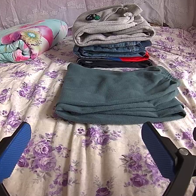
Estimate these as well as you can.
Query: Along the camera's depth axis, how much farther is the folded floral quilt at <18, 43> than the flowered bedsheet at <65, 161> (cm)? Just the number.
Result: 23.2
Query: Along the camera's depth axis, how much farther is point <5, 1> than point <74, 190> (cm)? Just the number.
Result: 43.7
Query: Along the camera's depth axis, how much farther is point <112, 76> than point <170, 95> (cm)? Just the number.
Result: 5.4
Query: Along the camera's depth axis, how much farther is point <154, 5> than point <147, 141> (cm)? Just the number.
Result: 47.7
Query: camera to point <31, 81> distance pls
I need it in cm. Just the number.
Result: 31.6
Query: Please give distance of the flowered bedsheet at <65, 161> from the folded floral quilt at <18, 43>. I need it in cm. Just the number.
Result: 42.9
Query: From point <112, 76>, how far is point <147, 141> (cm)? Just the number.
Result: 21.6
